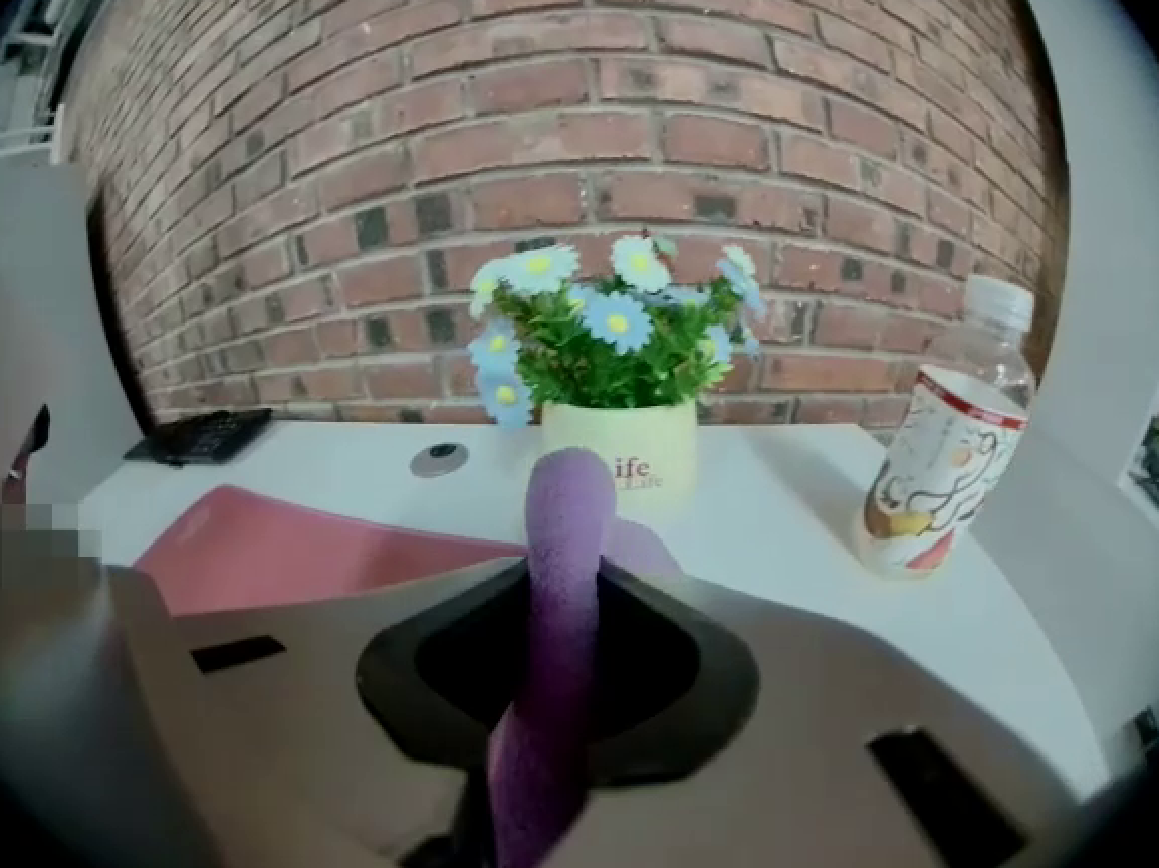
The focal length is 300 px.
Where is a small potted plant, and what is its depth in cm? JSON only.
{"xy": [621, 382], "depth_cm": 18.8}
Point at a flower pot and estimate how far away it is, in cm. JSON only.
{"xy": [643, 445], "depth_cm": 19.1}
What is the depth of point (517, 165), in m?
0.24
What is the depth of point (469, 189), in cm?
25.1
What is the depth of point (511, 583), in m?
0.08
